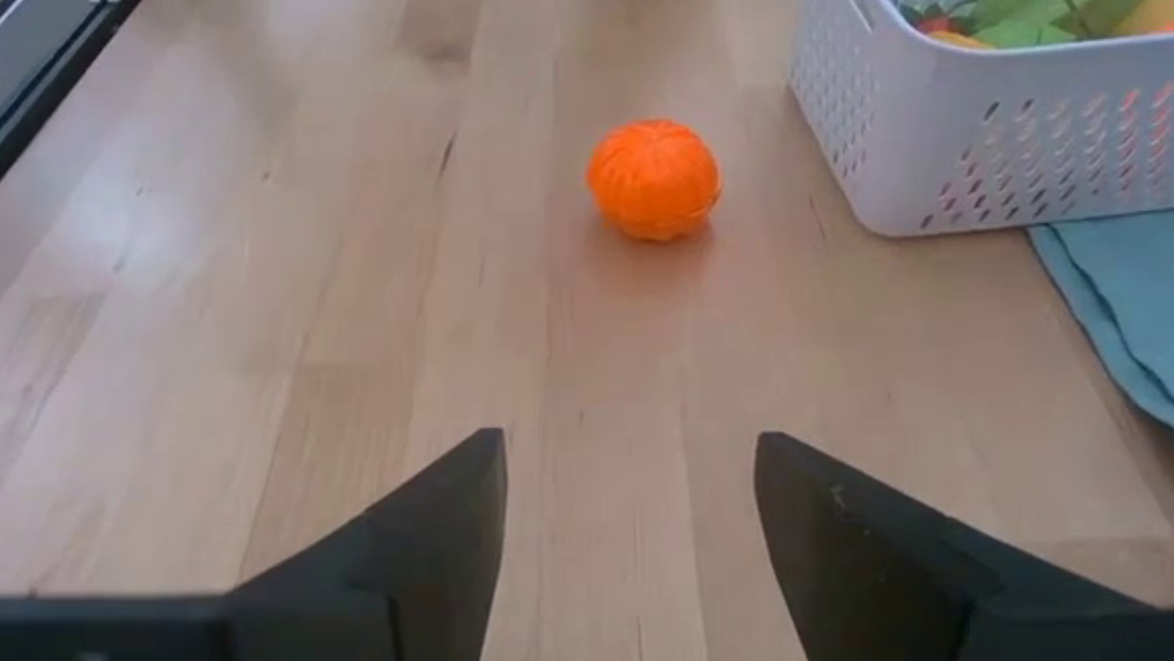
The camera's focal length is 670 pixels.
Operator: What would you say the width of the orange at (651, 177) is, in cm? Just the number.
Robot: 5.2
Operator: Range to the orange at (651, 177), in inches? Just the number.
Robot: 10.0
